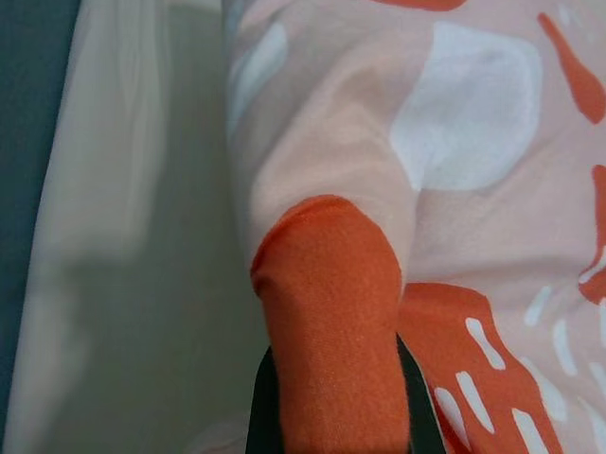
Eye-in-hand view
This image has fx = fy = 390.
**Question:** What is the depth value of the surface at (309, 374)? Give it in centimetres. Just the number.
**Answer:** 6.2

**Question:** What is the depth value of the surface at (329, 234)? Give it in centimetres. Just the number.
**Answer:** 6.8

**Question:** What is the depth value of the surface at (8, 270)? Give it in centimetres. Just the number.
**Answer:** 31.6

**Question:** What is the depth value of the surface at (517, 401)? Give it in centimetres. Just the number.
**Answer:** 12.6

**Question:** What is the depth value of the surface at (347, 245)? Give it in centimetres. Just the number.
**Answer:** 6.8

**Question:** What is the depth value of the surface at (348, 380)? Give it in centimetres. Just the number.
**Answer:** 6.0

